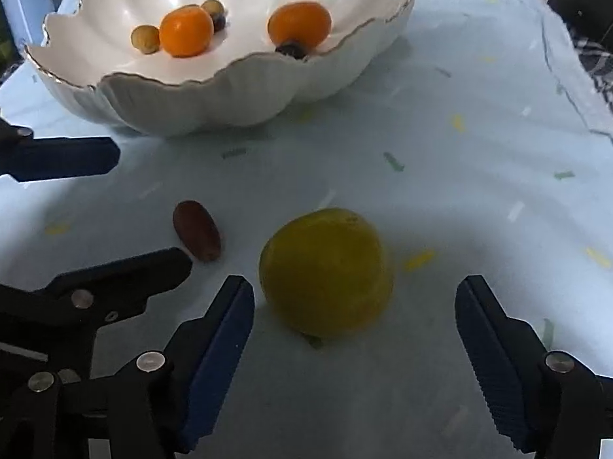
**Point to a yellow-green round fruit, then give the depth in cm. Answer "unknown" if you can't see it.**
326,271, 12.8 centimeters

**Point to a white scalloped bowl, then give the depth in cm. Answer "unknown" if you can't see it.**
245,102, 19.0 centimeters

**Do you have the dark red date in sight?**
Yes

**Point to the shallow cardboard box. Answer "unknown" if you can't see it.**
unknown

